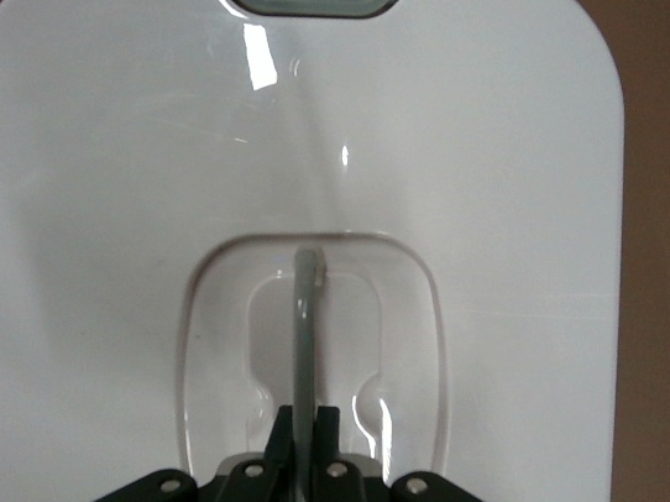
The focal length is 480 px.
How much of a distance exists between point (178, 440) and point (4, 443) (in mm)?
56

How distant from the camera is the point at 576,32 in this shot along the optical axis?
0.163 meters

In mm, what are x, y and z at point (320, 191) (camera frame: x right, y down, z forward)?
(-5, -20, 163)

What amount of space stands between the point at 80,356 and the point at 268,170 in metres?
0.089

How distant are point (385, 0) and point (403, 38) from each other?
0.043 feet

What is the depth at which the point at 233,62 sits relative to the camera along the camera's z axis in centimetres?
15.5

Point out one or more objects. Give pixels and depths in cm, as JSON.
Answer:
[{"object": "lid", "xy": [125, 216], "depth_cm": 15.9}, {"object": "thin grey handle", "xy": [305, 328], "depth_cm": 15.5}]

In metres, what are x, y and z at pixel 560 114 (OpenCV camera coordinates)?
(0.077, -0.047, 0.165)

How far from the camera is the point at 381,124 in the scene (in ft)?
0.532

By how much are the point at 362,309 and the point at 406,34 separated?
93 mm

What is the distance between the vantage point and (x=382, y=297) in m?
0.170

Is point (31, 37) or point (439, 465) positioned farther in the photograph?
point (439, 465)

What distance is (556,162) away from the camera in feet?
0.543

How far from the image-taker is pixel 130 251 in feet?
0.524

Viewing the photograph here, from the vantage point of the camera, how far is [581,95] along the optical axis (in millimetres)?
164

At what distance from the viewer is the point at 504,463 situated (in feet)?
0.559
